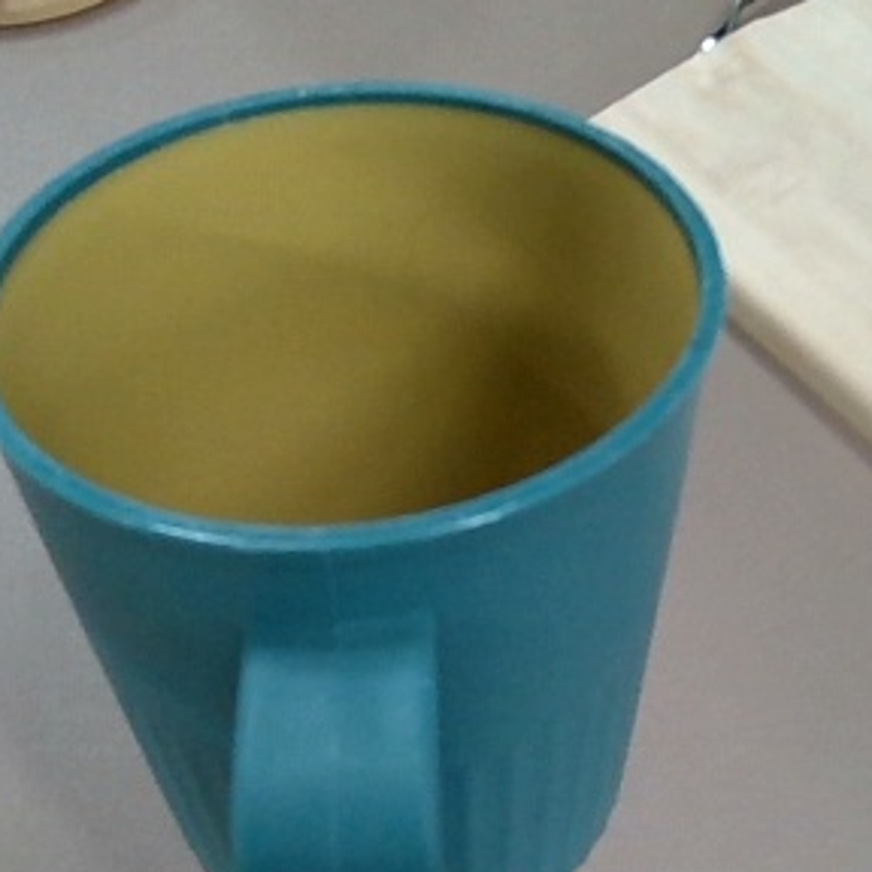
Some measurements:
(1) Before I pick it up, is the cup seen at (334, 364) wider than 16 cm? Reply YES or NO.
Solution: NO.
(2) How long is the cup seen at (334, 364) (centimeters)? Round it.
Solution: 11 cm.
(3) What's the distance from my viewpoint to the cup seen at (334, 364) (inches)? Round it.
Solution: 7 in.
